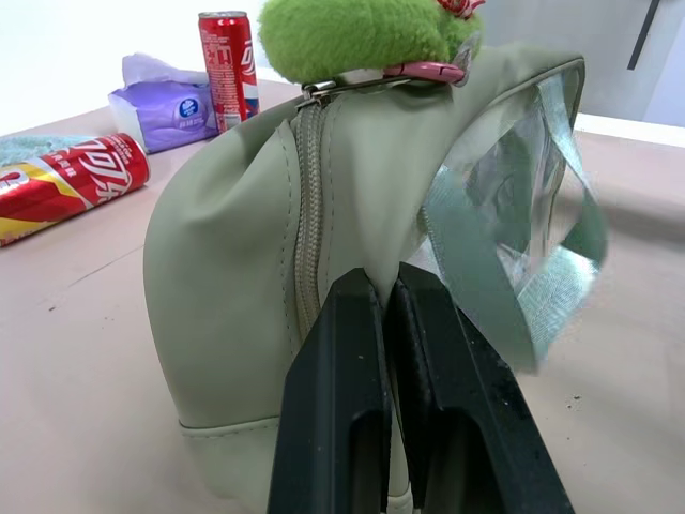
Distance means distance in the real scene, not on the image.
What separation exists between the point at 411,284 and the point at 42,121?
27.06 inches

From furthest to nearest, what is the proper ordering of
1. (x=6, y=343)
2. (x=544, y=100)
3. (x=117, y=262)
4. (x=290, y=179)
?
(x=117, y=262)
(x=6, y=343)
(x=544, y=100)
(x=290, y=179)

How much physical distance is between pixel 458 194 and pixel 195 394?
0.094 m

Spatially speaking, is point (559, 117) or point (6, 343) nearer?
point (559, 117)

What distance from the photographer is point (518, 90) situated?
0.505 feet

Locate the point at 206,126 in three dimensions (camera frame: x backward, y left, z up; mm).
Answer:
(-510, 166, 157)

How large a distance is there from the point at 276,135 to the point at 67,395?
0.199 metres

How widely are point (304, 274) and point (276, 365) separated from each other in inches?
1.07

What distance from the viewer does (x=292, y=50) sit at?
10.7 centimetres

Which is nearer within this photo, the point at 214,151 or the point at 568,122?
the point at 214,151

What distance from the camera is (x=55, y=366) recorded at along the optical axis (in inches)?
9.35

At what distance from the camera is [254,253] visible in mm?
110

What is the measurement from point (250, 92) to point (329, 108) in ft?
1.383

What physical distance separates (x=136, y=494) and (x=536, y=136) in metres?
0.230

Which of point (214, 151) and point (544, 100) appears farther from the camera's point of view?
point (544, 100)

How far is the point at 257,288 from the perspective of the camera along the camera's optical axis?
113mm

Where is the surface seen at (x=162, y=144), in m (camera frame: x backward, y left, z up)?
(-0.483, 0.208, 0.129)

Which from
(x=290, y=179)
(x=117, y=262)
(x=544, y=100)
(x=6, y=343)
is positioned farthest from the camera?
(x=117, y=262)

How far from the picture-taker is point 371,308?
0.256ft

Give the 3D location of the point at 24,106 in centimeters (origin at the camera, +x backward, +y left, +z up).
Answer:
(-55.8, 42.8, 20.1)

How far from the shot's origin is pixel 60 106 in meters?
0.596

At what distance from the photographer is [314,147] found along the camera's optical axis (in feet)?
0.353

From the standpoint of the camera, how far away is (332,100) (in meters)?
0.112
